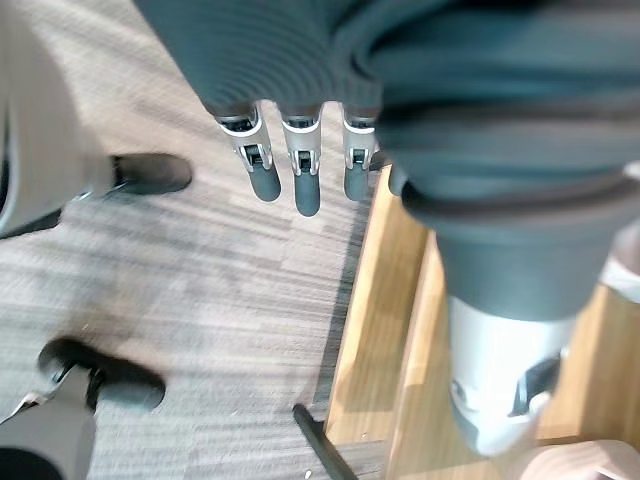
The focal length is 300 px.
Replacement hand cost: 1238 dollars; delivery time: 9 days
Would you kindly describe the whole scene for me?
A robotic hand with dark and silver fingers is seen from above, reaching over a streaky grey floor. Light wooden surfaces are on the right, and pale robot-like parts with dark ends stand on the left.
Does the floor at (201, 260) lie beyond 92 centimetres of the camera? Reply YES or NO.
NO
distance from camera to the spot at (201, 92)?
approximately 7.7 centimetres
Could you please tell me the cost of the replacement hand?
The replacement hand costs 1238 dollars.
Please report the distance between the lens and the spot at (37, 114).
approximately 17.9 centimetres
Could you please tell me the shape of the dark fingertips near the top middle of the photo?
Elongated with rounded ends
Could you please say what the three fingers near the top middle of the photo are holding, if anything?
Those three fingers do not appear to be holding anything.
